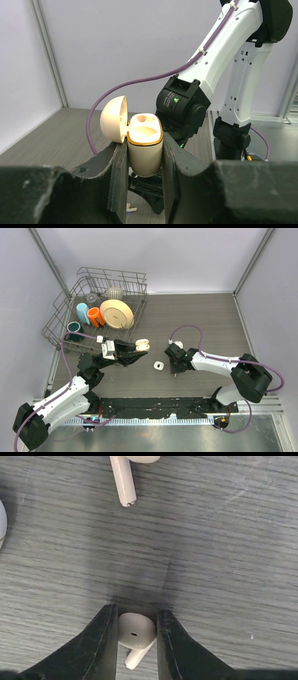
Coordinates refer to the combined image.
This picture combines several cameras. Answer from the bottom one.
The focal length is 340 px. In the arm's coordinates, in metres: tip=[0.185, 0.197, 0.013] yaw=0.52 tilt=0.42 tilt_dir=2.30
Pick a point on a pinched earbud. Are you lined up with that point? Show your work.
Pinched earbud: at (134, 629)
Going straight down, the gripper lands at: (136, 619)
Error right in the picture: about 0.001 m
Error up in the picture: about -0.003 m
Picture right, in the arm's axes = (cos(yaw), sin(yaw)) = (cos(0.52), sin(0.52)) = (0.868, 0.497)
Picture up, in the arm's axes = (-sin(yaw), cos(yaw)) = (-0.497, 0.868)
Move = error right * picture right + error up * picture up = 0.001 * (0.868, 0.497) + (-0.003) * (-0.497, 0.868) = (0.002, -0.002) m
Goal = tip + move = (0.185, 0.197) + (0.002, -0.002) = (0.187, 0.195) m
Length of the move = sqrt(0.002^2 + (-0.002)^2) = 0.003 m
Lined up (within 0.02 m)? 0.003 < 0.02, so yes
